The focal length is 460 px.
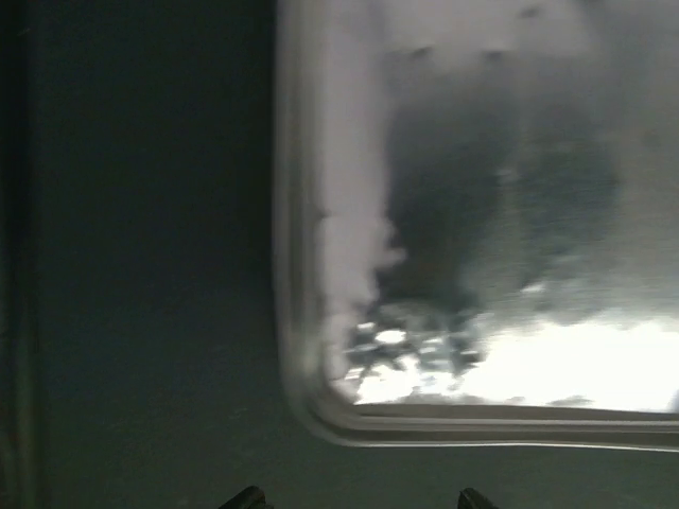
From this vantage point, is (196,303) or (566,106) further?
(196,303)

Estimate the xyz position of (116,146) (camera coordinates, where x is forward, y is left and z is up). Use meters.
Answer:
(0.157, 0.074, 0.036)

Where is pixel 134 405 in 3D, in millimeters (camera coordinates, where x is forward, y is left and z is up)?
(165, 72, -53)

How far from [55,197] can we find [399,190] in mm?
117

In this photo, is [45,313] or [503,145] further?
[45,313]

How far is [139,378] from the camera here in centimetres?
16.4

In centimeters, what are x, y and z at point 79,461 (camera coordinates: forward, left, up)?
(17.0, 9.4, -7.5)

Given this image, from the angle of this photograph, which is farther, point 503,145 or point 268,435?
point 268,435

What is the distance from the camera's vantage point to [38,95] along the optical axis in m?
0.160

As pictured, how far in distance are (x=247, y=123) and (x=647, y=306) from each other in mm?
139

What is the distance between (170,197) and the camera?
0.513 ft

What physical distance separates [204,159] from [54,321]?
0.079 metres

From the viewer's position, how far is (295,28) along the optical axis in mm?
144

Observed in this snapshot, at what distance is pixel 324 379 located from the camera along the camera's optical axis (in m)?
0.154

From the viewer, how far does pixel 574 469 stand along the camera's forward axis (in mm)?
146

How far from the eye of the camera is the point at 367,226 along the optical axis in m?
0.148

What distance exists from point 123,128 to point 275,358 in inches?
3.61

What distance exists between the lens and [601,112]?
132 mm

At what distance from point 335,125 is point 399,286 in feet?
0.180

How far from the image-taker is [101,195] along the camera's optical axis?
0.159 metres
